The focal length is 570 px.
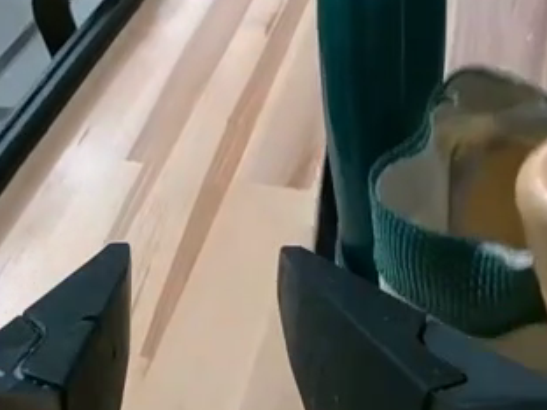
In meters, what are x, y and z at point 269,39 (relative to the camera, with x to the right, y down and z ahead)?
(-0.004, -0.119, 0.410)

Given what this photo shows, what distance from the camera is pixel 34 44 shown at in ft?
7.115

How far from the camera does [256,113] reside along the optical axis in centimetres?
35.8

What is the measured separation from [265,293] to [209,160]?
3.88 inches

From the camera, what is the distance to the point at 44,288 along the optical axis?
283 millimetres

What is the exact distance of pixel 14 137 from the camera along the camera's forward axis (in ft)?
1.128

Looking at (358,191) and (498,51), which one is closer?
(358,191)

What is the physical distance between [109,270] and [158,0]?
16.93 inches

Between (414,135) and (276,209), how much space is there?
180 millimetres

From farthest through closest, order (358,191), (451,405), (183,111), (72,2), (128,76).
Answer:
1. (72,2)
2. (128,76)
3. (183,111)
4. (358,191)
5. (451,405)

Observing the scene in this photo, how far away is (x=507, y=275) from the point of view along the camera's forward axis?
11.1 centimetres

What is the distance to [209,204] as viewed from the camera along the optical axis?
312mm

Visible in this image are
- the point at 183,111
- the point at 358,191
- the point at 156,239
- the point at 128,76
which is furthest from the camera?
the point at 128,76

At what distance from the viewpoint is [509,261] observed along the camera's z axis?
0.363 feet

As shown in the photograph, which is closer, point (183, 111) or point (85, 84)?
point (183, 111)

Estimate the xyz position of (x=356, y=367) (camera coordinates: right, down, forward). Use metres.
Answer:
(0.010, 0.021, 0.079)

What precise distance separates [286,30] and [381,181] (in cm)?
31.9

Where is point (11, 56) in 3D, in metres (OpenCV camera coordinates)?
(-1.057, -0.602, 2.128)

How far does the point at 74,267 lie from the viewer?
29.1 cm

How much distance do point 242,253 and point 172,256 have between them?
0.036 m

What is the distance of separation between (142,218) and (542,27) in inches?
10.72

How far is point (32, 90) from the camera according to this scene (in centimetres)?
37.5

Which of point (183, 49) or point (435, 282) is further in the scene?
point (183, 49)
